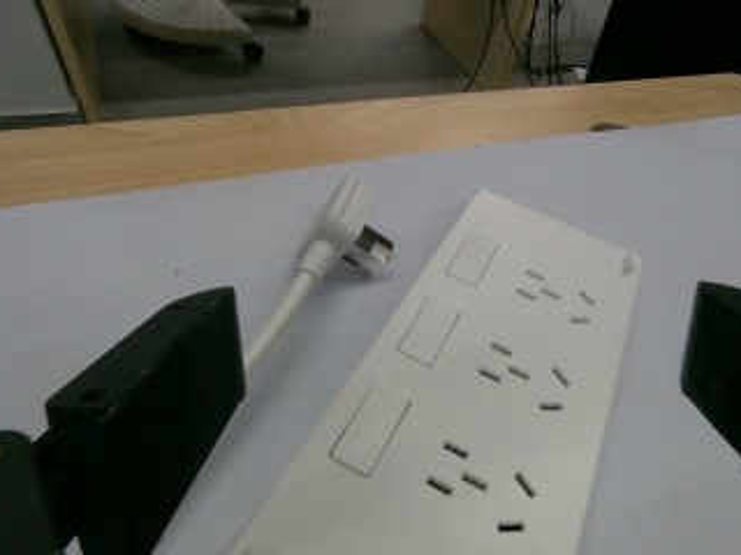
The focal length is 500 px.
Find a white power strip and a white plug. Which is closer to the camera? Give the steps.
White power strip: at (441, 468), depth: about 15.3 cm
White plug: at (339, 232), depth: about 20.8 cm
Compare the depths: 15.3 < 20.8
Closer to the camera: white power strip
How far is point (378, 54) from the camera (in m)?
1.796
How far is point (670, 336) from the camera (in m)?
0.237
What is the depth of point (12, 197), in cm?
26.1
